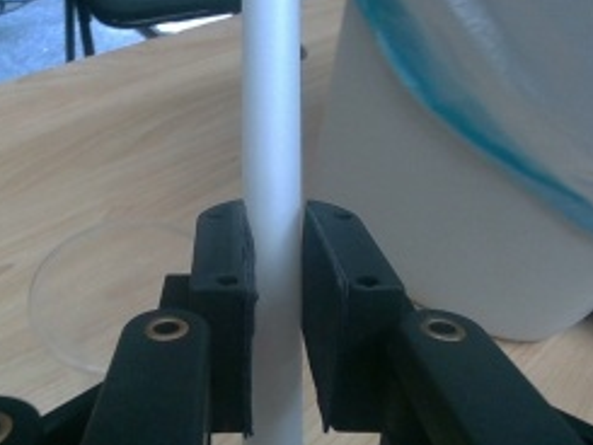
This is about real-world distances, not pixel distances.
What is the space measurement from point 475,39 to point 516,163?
5.6 centimetres

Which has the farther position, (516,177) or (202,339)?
(516,177)

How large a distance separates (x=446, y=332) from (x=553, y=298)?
229 mm

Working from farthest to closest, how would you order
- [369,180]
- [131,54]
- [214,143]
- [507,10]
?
[131,54] → [214,143] → [369,180] → [507,10]

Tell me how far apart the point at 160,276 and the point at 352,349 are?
0.241 metres

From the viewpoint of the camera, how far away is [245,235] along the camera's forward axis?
0.096 m

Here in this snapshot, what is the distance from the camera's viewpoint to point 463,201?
0.262 m

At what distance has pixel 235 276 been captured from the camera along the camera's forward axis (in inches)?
3.17

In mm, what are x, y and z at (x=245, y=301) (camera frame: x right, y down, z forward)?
(-8, 12, 78)

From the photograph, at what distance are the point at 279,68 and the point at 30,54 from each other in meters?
1.702

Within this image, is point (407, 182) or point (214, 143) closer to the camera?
point (407, 182)

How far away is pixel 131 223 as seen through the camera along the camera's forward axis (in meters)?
0.327

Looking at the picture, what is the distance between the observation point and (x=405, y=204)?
0.286m

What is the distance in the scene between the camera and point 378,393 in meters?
0.082

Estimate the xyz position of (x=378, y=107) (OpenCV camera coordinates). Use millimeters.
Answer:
(39, -56, 265)

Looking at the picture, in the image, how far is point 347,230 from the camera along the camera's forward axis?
96 mm

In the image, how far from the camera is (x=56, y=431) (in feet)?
0.200

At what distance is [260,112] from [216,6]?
991mm

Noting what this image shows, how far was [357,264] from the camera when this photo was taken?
8.4 centimetres

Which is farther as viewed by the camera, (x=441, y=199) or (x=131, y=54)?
(x=131, y=54)

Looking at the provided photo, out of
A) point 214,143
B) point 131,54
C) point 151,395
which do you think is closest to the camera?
point 151,395

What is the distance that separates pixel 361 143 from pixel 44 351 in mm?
200

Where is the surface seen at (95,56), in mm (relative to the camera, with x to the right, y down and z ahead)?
(-184, -153, 461)
